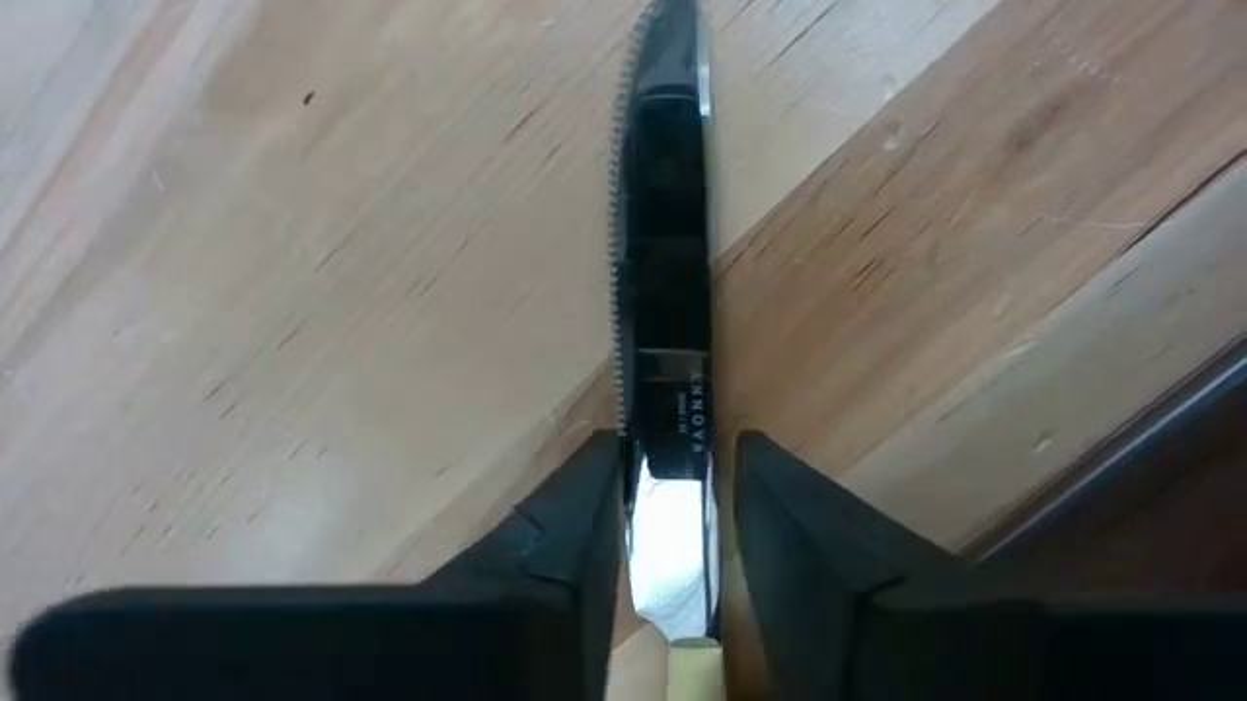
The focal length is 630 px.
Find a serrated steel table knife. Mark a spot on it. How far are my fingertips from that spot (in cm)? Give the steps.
Where the fingertips would meet: at (687, 466), depth: about 11.0 cm
Serrated steel table knife: at (665, 104), depth: about 7.3 cm
Ahead = object depth - fingertip depth = 7.3 - 11.0 = -3.7 cm
Right of the fingertips: about -0.6 cm
Down from the fingertips: about -4.8 cm
Total distance = sqrt(ahead^2 + right^2 + down^2) = sqrt((-3.7)^2 + (-0.6)^2 + (-4.8)^2) = 6.1 cm
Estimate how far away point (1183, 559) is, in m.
0.095
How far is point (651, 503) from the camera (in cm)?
9.0
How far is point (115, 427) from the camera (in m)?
0.090
